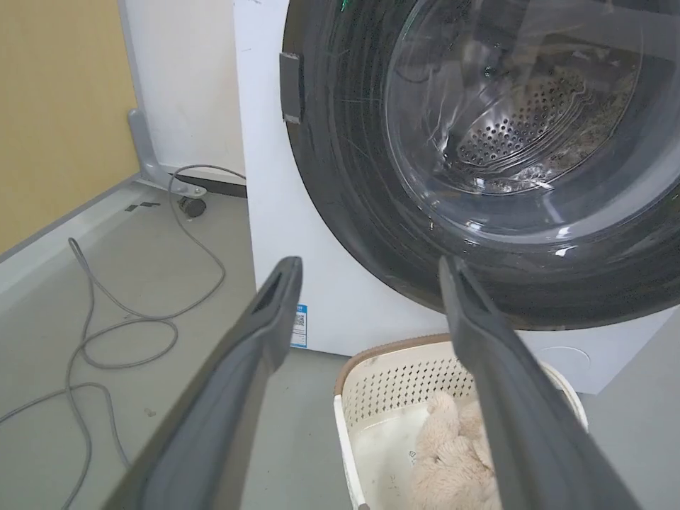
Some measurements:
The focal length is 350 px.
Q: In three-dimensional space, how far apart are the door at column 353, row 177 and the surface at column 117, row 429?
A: 20.4 inches
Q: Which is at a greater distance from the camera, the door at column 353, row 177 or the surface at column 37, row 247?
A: the surface at column 37, row 247
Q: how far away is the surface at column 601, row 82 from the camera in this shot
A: 13.1 inches
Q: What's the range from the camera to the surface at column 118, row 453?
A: 20.6 inches
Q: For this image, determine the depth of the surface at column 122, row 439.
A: 21.2 inches
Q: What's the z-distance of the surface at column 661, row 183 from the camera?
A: 13.2 inches
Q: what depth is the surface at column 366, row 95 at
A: 13.8 inches
